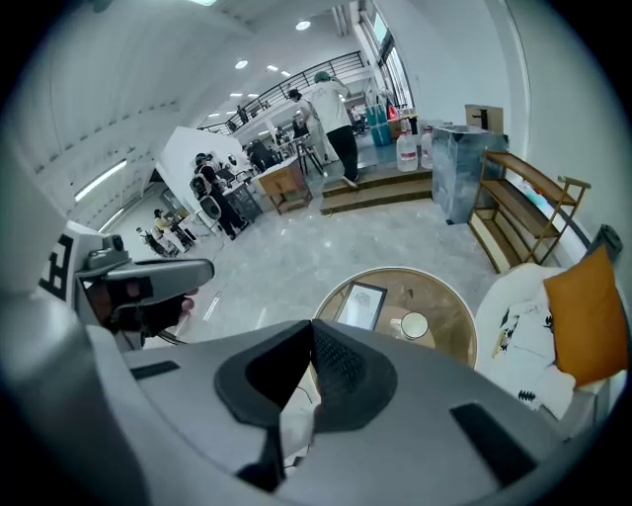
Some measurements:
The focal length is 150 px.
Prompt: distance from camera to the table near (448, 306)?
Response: about 0.42 m

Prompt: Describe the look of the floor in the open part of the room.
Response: The floor is pale grey and glossy, with a mottled, marble-like pattern.

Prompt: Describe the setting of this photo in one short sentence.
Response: It is a bright indoor workspace with white walls, a railed upper level and several people in the background.

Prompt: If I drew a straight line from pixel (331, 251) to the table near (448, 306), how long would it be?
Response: about 1.12 m

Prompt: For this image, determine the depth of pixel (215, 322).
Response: about 1.37 m

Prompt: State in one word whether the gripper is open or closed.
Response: Open

